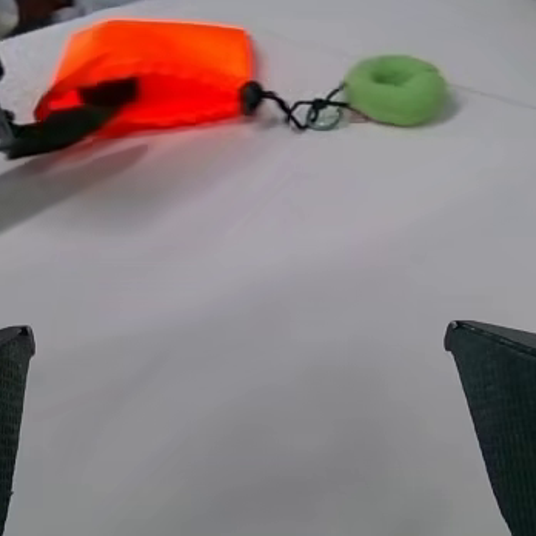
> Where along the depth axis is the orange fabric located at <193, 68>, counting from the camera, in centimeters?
39.5cm
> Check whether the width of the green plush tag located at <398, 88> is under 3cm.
No
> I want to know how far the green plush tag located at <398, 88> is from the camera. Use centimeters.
34.8cm
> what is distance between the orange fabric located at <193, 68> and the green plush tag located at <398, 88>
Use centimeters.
12.9cm
